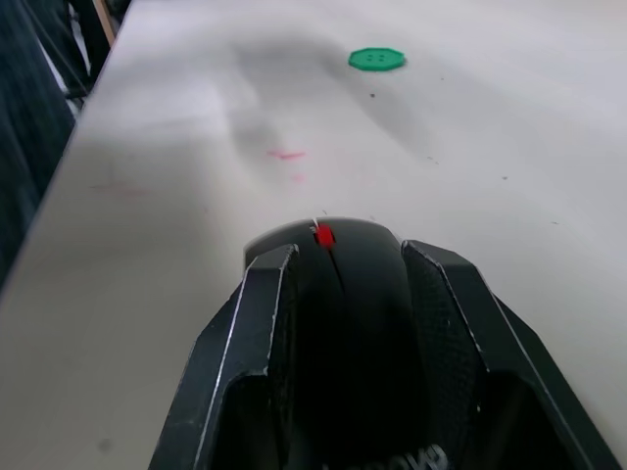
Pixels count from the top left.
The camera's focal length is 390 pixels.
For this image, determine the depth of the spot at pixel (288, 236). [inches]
The estimated depth of the spot at pixel (288, 236) from the camera is 4.9 inches.
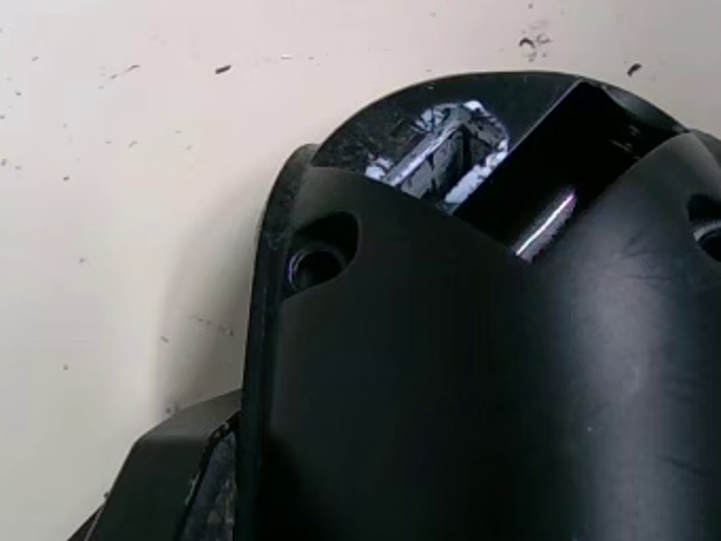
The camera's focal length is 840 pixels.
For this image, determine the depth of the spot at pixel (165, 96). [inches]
The estimated depth of the spot at pixel (165, 96) from the camera is 5.3 inches.
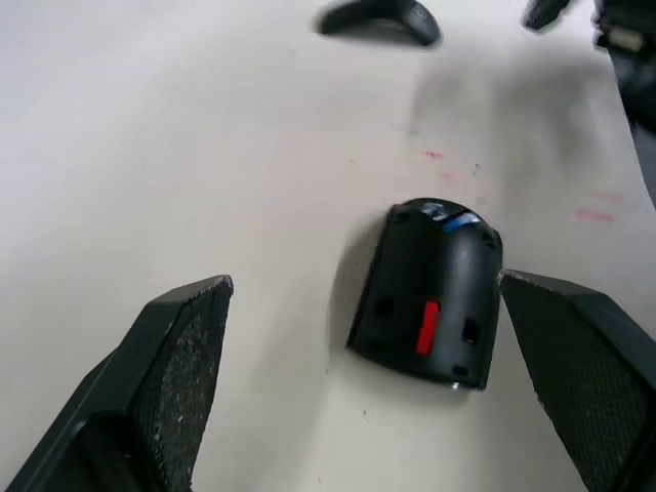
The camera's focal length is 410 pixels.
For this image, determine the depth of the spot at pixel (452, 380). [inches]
The estimated depth of the spot at pixel (452, 380) from the camera is 6.3 inches.
